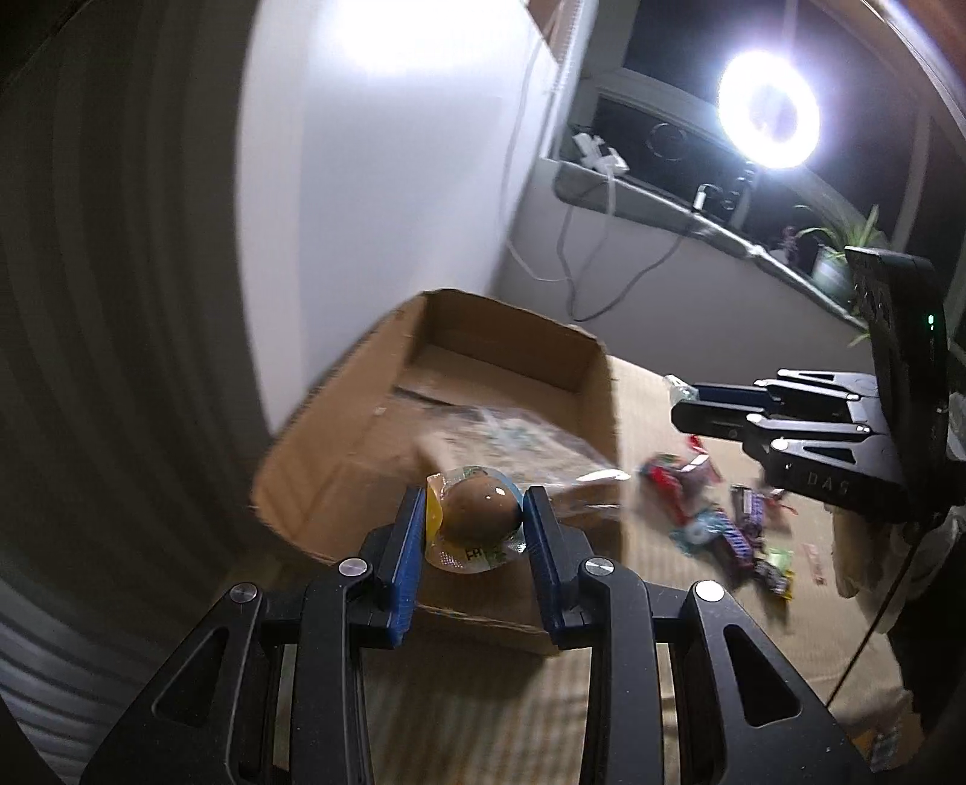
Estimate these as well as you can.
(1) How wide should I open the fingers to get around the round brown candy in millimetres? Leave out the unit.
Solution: 25
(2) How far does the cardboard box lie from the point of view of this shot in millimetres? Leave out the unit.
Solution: 214
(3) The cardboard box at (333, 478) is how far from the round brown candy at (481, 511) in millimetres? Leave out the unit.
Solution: 139
